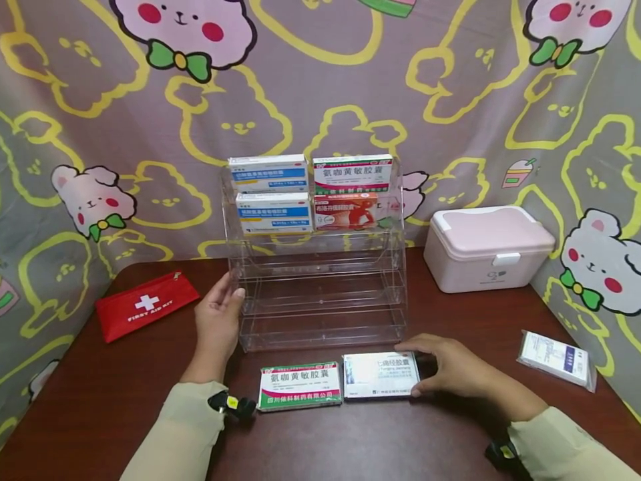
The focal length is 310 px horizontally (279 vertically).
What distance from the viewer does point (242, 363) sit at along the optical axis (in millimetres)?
597

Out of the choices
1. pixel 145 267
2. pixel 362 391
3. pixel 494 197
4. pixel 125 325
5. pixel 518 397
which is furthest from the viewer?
pixel 145 267

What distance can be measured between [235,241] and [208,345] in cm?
20.1

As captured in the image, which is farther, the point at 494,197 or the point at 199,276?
the point at 199,276

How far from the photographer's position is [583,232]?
1.688ft

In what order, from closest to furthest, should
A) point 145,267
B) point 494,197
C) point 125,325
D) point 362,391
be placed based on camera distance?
point 362,391
point 125,325
point 494,197
point 145,267

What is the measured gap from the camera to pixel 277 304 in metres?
0.699

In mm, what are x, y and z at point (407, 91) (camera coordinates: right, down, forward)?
(146, -277, 527)

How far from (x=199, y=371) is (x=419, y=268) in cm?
54.3

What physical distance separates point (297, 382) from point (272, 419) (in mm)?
71

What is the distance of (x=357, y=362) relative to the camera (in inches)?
21.96

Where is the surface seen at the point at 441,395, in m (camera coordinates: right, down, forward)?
(0.208, 0.295, 0.535)

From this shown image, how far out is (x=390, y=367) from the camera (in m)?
0.545

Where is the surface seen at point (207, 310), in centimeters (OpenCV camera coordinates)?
(-18.6, 12.8, 52.1)

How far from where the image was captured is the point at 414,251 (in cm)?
81.8

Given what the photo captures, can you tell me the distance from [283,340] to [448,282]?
38.4cm

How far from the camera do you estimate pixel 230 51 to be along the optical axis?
0.468 meters

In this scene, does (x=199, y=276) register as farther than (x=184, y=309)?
Yes

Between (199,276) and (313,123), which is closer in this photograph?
(313,123)

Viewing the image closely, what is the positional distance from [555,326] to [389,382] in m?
0.372

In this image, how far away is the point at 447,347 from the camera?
50.5 centimetres

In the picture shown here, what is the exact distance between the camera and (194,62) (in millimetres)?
488

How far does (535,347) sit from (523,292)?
175 millimetres
